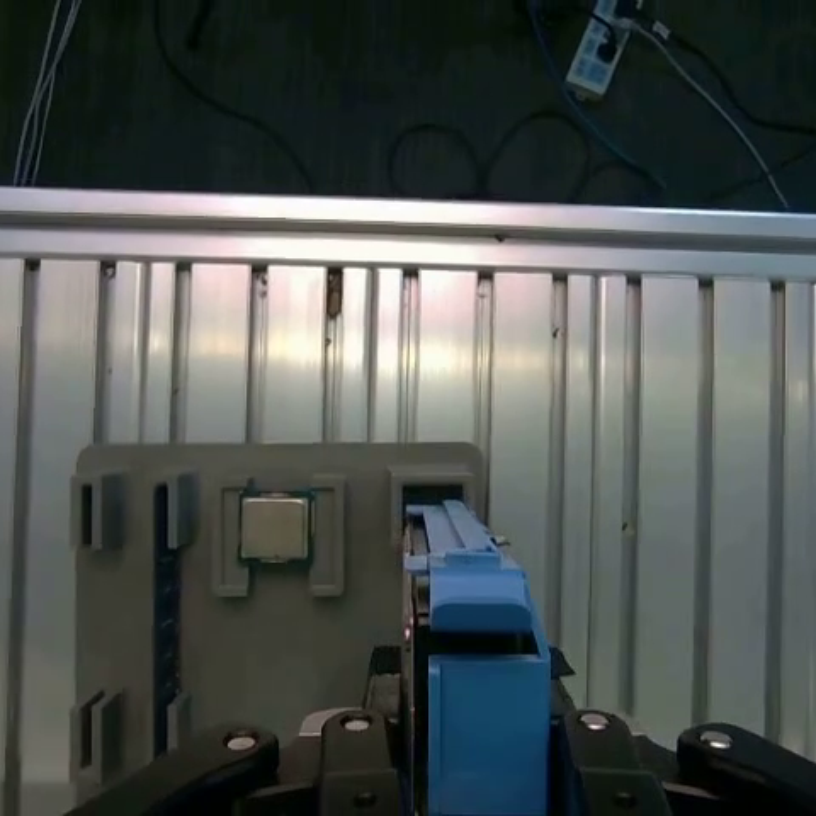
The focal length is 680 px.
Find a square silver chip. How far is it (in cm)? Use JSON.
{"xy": [272, 529], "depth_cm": 33.1}
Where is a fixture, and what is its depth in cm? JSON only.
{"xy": [135, 682], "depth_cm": 33.9}
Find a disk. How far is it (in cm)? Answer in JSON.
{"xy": [476, 646], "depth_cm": 12.0}
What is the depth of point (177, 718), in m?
0.323
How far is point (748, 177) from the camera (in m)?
1.228
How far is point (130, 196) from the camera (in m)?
0.354
